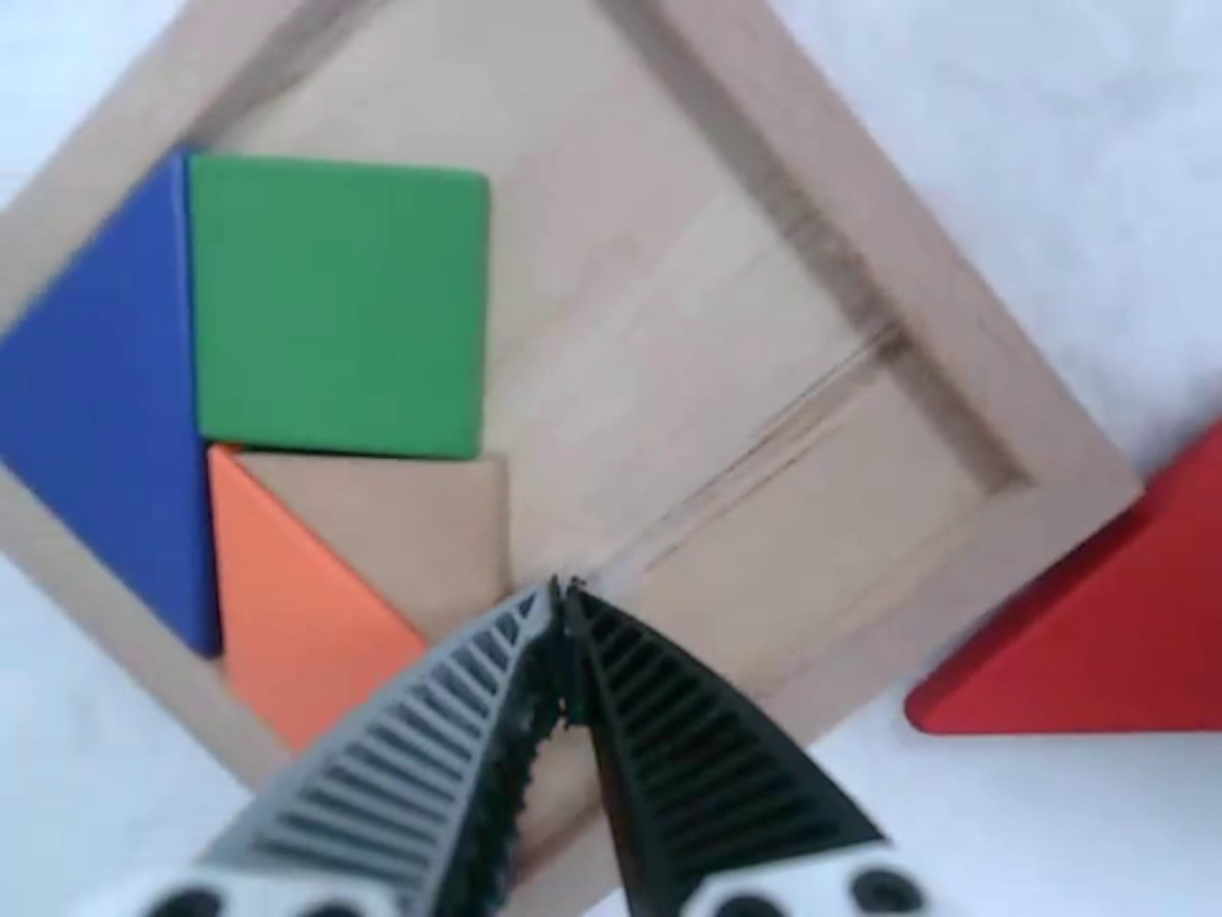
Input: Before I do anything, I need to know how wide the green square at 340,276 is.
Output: 3.6 cm
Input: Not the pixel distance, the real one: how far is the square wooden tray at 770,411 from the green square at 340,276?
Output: 5.8 cm
